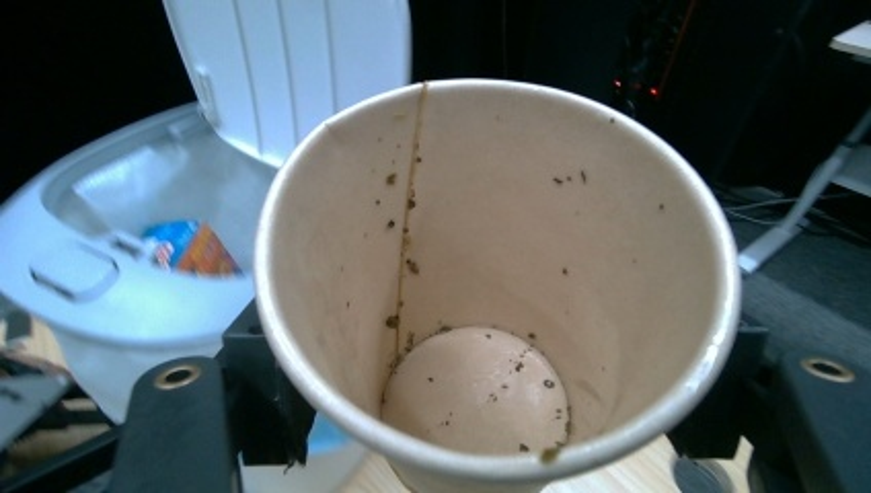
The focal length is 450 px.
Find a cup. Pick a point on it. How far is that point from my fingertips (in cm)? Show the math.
Where the fingertips would meet: pixel (470, 272), depth ≈ 11.2 cm
Cup: pixel (498, 278), depth ≈ 11.0 cm
Forward = object depth − fingertip depth = 11.0 − 11.2 = -0.2 cm
Right of the fingertips ≈ 0.7 cm
Down from the fingertips ≈ 0.1 cm
Straight-line distance = √(forward² + right² + down²) = √((-0.2)² + 0.7² + 0.1²) = 0.7 cm
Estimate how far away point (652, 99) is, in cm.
187.2
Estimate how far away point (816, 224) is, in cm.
173.4
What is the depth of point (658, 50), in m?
1.75
